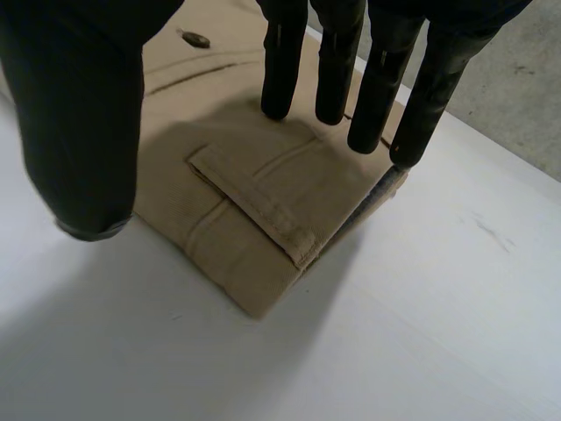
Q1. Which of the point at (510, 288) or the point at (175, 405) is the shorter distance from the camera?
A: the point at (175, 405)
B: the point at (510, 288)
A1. A

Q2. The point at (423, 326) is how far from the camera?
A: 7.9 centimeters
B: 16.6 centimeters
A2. B

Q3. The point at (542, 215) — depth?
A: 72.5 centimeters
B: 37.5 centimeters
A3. B

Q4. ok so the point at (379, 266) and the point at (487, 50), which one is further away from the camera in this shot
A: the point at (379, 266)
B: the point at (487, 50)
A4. B

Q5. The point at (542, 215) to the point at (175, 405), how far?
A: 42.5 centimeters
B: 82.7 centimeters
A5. A

